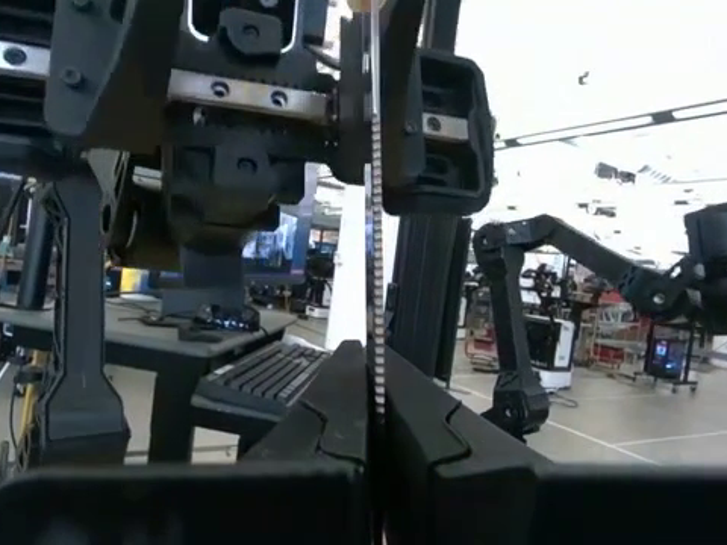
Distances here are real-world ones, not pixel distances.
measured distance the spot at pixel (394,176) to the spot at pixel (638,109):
519.3 cm
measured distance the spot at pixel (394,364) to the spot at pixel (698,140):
559.7 cm
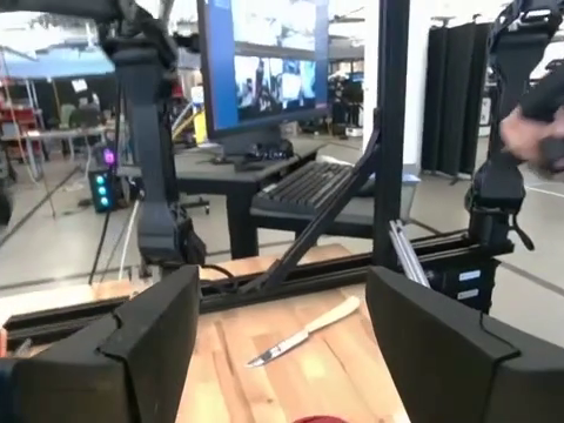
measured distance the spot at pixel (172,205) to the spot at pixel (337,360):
31.2 cm
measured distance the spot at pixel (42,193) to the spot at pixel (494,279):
495.7 cm
